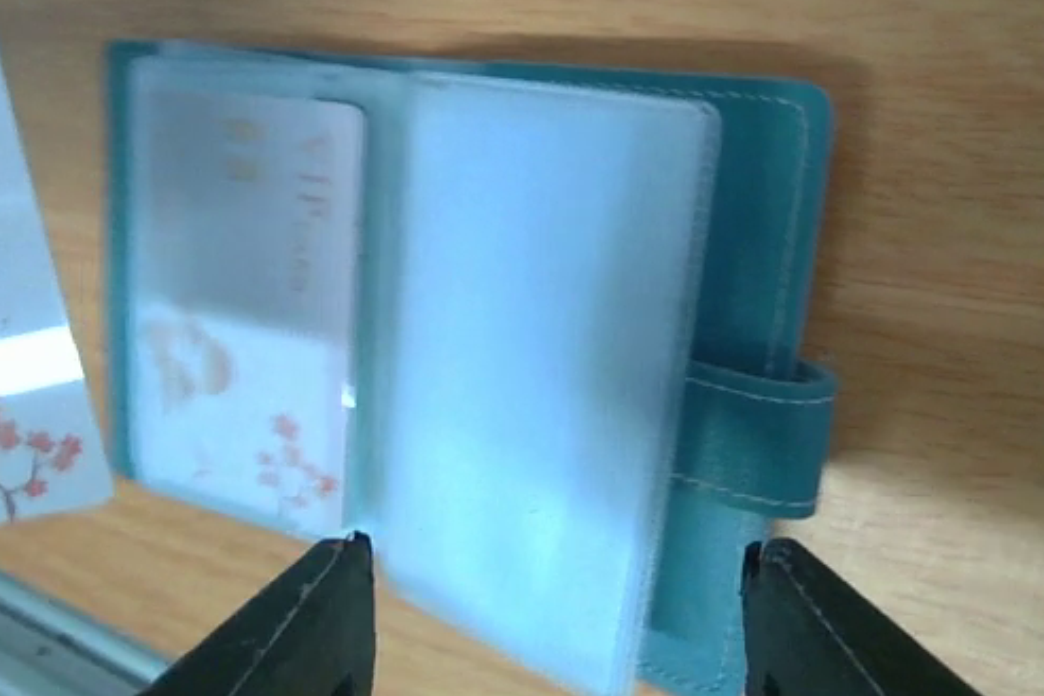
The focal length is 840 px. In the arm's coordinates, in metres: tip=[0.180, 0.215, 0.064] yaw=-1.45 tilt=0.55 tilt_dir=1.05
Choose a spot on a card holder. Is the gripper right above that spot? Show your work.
Card holder: pixel (588, 414)
Where the gripper would land: (651, 492)
Offset right in the image ≈ -0.010 m
Offset up in the image ≈ 0.010 m
Image right, in the arm's axes = (cos(yaw), sin(yaw)) = (cos(-1.45), sin(-1.45)) = (0.121, -0.993)
Image up, in the arm's axes = (-sin(yaw), cos(yaw)) = (0.993, 0.121)
Move = offset right * image right + offset up * image up = -0.010 * (0.121, -0.993) + 0.010 * (0.993, 0.121) = (0.009, 0.011) m
New position = tip + move = (0.180, 0.215) + (0.009, 0.011) = (0.189, 0.226) m
Distance to move = sqrt(0.009^2 + 0.011^2) = 0.014 m
Lined up (within 0.02 m)? 0.014 < 0.02, so yes
